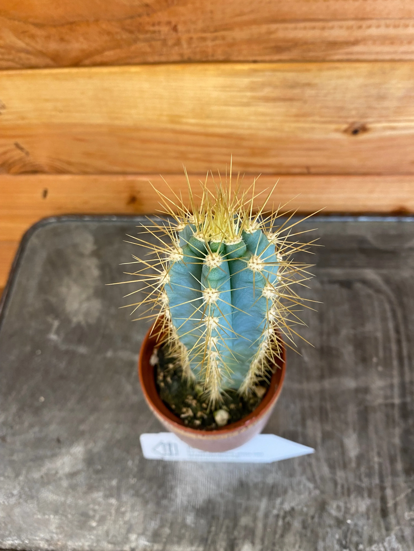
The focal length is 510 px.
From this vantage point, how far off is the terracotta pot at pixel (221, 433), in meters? 0.202m
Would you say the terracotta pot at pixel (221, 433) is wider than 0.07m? nope
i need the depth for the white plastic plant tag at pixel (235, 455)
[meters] 0.235m
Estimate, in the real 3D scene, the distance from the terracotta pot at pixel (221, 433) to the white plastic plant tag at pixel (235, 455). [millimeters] 40mm
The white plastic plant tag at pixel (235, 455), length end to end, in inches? 3.1in
